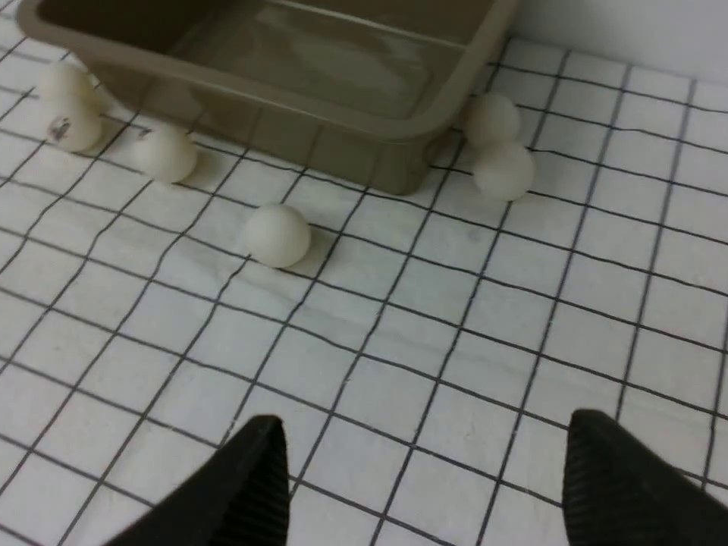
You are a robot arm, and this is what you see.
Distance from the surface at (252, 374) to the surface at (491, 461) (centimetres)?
14.3 cm
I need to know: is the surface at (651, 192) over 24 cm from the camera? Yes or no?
Yes
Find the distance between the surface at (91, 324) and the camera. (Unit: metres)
0.436 m
